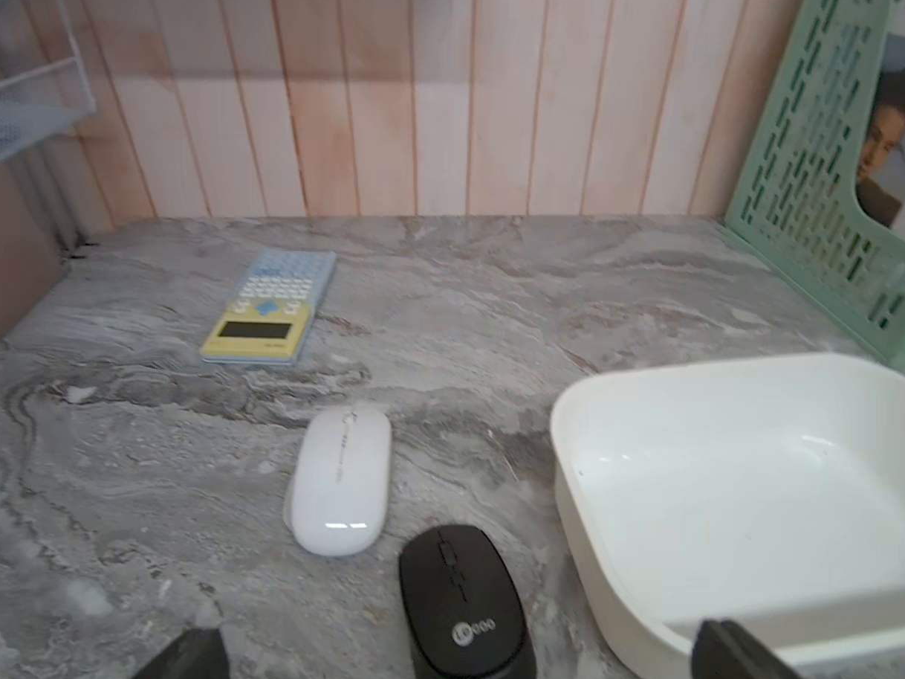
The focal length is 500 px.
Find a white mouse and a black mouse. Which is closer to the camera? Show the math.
White mouse: at (335, 507), depth ≈ 28.7 cm
Black mouse: at (474, 659), depth ≈ 22.6 cm
Comparison: 22.6 < 28.7
Answer: black mouse
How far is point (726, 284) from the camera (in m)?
0.51
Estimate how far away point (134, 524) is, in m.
0.31
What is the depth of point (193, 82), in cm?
53.9
